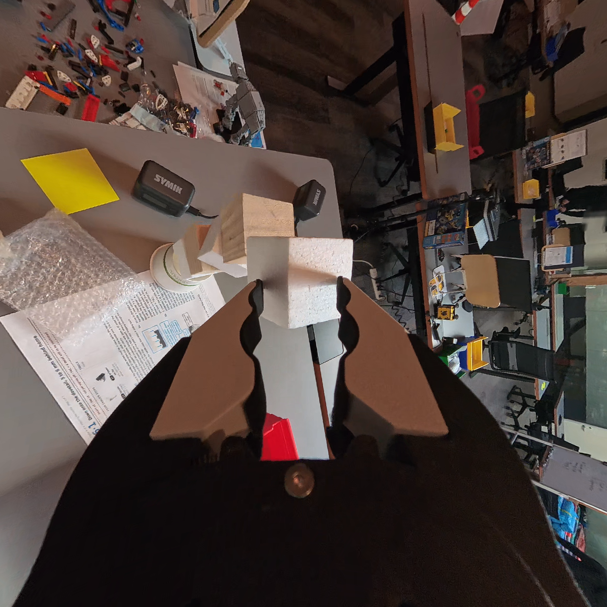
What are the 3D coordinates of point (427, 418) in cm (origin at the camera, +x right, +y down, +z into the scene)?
(3.2, 3.0, 6.5)

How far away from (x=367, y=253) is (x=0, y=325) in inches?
92.27

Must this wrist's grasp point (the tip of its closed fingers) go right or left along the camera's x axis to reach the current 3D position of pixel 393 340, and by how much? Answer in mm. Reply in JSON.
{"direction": "right", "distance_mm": 34}

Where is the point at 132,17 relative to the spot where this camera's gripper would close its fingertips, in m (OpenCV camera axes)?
(-0.477, -0.787, 0.558)

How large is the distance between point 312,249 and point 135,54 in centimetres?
100.7

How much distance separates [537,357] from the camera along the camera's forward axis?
10.159 ft

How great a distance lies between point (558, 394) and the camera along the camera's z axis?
4920 mm

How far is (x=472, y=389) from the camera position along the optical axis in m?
4.08

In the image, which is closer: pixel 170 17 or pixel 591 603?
pixel 170 17

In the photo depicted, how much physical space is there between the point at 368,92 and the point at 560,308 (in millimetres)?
5067

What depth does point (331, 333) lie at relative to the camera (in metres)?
0.69

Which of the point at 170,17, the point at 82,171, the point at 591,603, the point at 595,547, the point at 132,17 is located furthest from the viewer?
the point at 595,547

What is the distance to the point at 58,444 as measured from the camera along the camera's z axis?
36.3cm

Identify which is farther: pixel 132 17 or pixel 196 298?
pixel 132 17

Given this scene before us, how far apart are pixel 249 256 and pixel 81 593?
0.468 feet

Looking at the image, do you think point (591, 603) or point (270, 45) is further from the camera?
point (591, 603)

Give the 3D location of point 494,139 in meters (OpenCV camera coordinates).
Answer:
(1.581, -1.354, 2.103)

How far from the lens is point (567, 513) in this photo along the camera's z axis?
3649 mm

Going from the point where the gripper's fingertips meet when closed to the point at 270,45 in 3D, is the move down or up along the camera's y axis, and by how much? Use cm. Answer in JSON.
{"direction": "up", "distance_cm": 173.6}

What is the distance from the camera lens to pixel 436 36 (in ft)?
5.28

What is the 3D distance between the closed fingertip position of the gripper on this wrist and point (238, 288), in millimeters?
396

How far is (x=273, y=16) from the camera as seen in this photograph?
1744mm

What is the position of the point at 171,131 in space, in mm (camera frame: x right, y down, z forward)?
(-388, -504, 747)

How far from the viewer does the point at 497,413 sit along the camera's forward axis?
16.019ft

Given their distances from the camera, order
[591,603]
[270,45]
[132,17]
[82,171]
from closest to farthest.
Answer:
[82,171] → [132,17] → [270,45] → [591,603]

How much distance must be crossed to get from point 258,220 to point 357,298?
0.13 metres

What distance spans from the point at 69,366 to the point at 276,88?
83.20 inches
